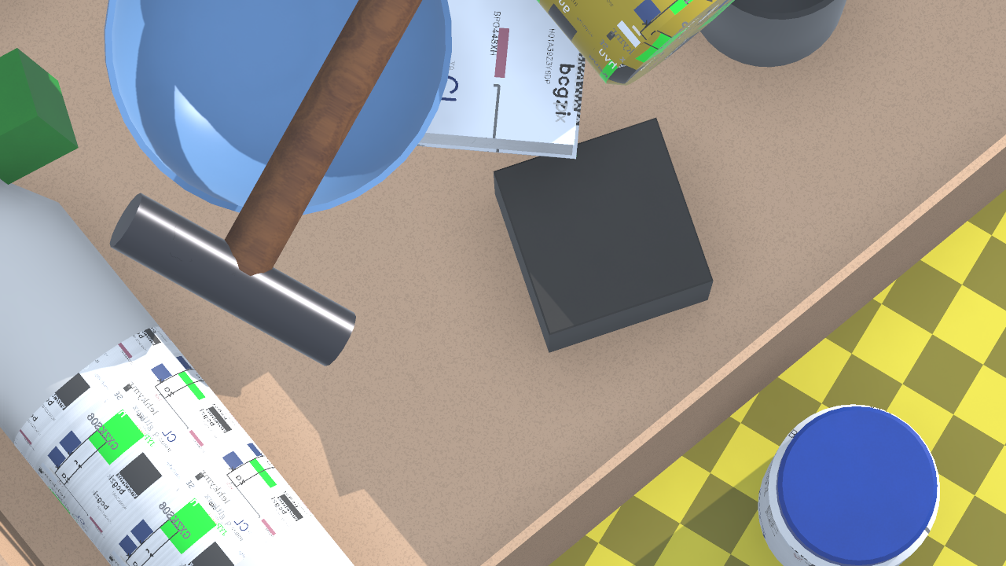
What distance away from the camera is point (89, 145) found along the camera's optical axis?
5.831 ft

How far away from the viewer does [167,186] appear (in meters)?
1.77

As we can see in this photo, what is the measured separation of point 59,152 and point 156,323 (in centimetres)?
9.2

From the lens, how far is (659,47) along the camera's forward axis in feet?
5.29

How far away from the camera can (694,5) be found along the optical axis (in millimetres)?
1604

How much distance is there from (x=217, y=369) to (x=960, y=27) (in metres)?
0.40

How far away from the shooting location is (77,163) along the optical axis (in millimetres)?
1776

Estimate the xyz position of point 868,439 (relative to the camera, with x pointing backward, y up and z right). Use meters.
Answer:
(-1.645, -0.071, 0.165)

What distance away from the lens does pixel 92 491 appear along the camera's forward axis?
1672 mm

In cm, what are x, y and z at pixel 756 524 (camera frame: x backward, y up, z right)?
(-174.7, -11.6, 12.2)

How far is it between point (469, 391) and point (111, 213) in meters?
0.20

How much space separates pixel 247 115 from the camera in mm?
1681

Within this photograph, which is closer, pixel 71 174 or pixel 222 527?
pixel 222 527

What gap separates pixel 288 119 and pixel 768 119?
24.7cm

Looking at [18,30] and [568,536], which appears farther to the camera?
[18,30]

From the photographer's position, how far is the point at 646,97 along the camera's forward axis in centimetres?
177.8
